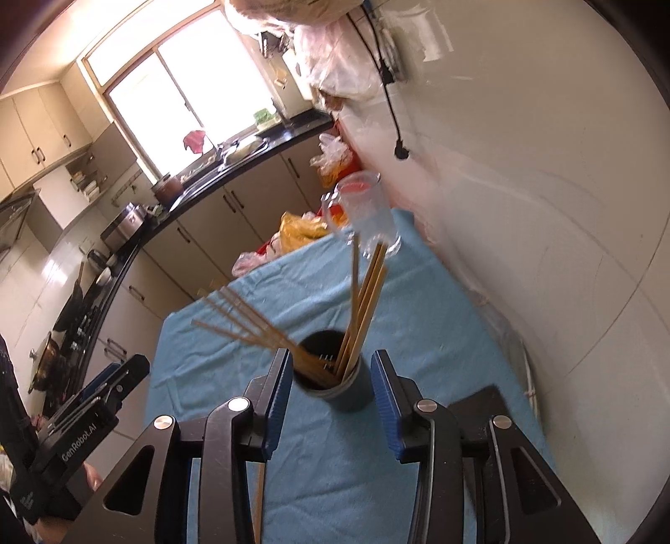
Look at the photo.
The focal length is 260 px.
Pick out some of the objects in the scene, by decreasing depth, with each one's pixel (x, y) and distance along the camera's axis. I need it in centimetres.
- brown cooking pot: [167, 191], 147.7 cm
- pink cloth: [194, 140], 131.4 cm
- silver rice cooker: [129, 221], 124.4 cm
- white plastic bag: [247, 262], 96.8 cm
- yellow plastic bag: [295, 232], 85.2 cm
- clear glass pitcher: [361, 195], 38.0 cm
- dark gray cup: [356, 392], 27.5 cm
- wooden chopstick: [349, 337], 26.6 cm
- wooden chopstick: [365, 323], 23.3 cm

